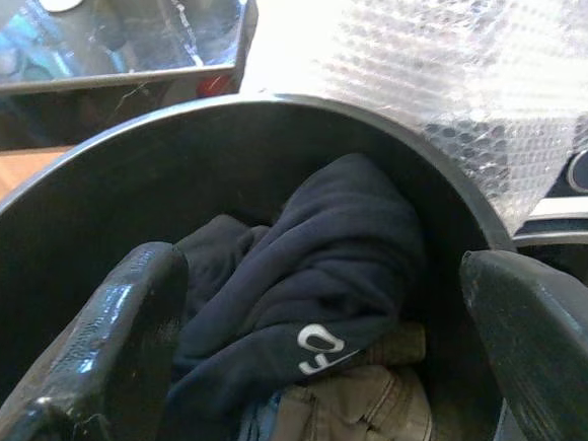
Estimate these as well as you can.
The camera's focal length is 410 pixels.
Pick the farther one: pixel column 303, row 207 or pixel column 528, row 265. I think pixel column 303, row 207.
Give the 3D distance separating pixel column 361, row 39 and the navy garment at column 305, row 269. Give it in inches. Around 5.1 inches, point to point.
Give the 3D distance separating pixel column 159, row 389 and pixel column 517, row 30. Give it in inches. Estimated: 8.9 inches.
